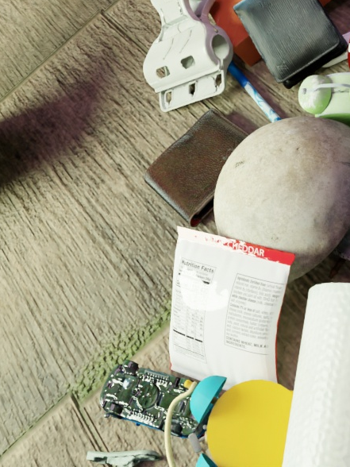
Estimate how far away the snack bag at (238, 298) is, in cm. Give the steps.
Opposite edges: (227, 237), (227, 389)
Real size across the view ≈ 13.9 cm
Size in the image = 389 - 237 = 152 px
Focal length ≈ 730 px
Distance = focal length · real size / size in the image = 730 · 13.9 / 152 = 66.8 cm
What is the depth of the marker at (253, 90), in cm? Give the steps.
Opposite edges: (229, 64), (276, 121)
Real size across the view ≈ 8.8 cm
Size in the image = √((276 - 229)² + (121 - 64)²) = 74 px
Distance = focal length · real size / size in the image = 730 · 8.8 / 74 = 86.8 cm
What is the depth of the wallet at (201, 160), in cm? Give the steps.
Opposite edges: (239, 128), (166, 202)
Real size across the view ≈ 11.8 cm
Size in the image = √((239 - 166)² + (202 - 128)²) = 104 px
Distance = focal length · real size / size in the image = 730 · 11.8 / 104 = 82.8 cm
